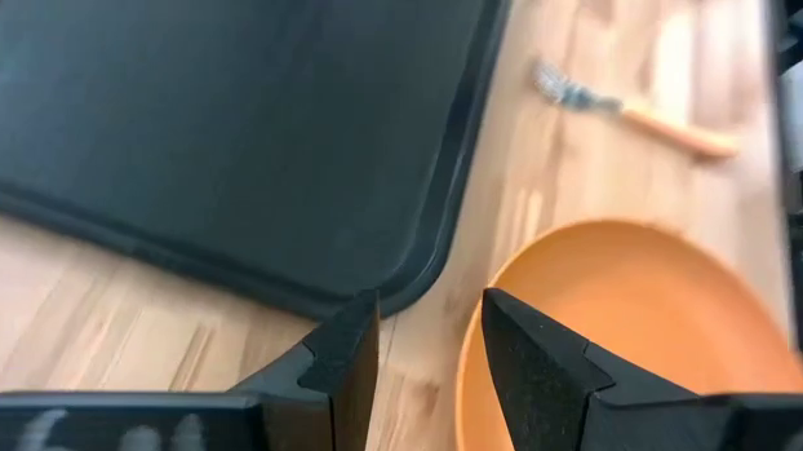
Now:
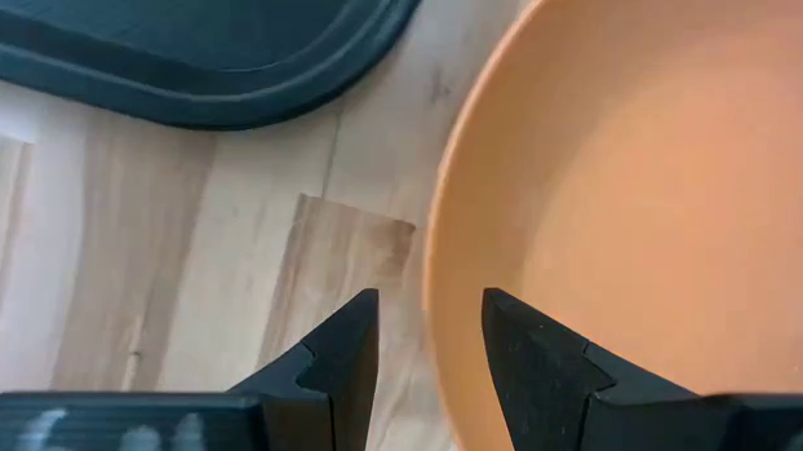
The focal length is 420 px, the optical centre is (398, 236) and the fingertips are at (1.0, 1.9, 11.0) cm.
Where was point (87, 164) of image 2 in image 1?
[246, 342]
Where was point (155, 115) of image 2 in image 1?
[295, 310]
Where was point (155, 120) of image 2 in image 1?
[294, 313]
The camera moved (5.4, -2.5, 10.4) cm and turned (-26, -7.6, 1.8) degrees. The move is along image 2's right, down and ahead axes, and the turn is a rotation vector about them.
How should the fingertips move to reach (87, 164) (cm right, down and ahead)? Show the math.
Same point in image 1: (246, 342)
Lens distortion: small
Without the rotation = (246, 342) rotated by (26, 7.6, -1.8) degrees = (309, 151)
Shift in x = 309 - 87 = 222 px
Pixels from centre = 309 - 398 = -89 px
Depth = (focal length * move right - pixels from centre * move ahead) / shift = (420 * 5.4 - (-89) * 10.4) / 222 = (2268 - (-925.6)) / 222 = 3193.6 / 222 = 14.4 cm
Right of the camera = (x - centre x) * depth / focal length = (87 - 398) * 14.4 / 420 = -10.7 cm
Down from the camera = (y - centre y) * depth / focal length = (164 - 236) * 14.4 / 420 = -2.5 cm
Offset = (right, down, depth) - fingertips = (-10.7, -2.5, 14.4) - (1.0, 1.9, 11.0) = (-11.7, -4.4, 3.4) cm
If I closed now, would that point be between the fingertips? no
